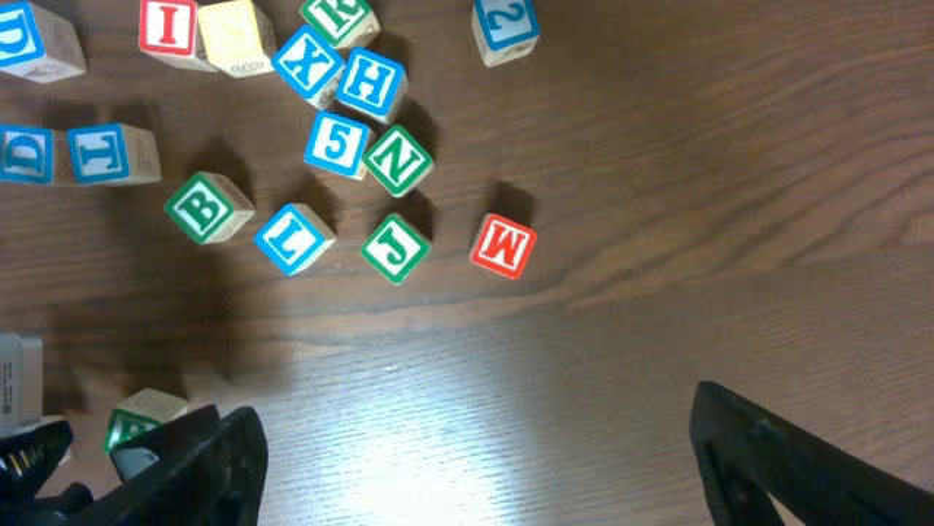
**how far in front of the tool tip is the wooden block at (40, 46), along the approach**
Still 20.5 cm.

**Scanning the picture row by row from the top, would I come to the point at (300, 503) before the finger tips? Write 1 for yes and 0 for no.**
0.

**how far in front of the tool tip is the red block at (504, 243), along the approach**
Still 17.9 cm.

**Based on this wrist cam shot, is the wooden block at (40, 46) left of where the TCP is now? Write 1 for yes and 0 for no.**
1

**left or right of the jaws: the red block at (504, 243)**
right

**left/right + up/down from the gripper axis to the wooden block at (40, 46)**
Go 22.9 cm left and 7.1 cm up.

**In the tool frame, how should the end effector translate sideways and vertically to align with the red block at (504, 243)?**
Go 2.3 cm right and 3.2 cm down.

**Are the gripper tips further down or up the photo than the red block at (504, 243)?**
The gripper tips are further down in the photo.

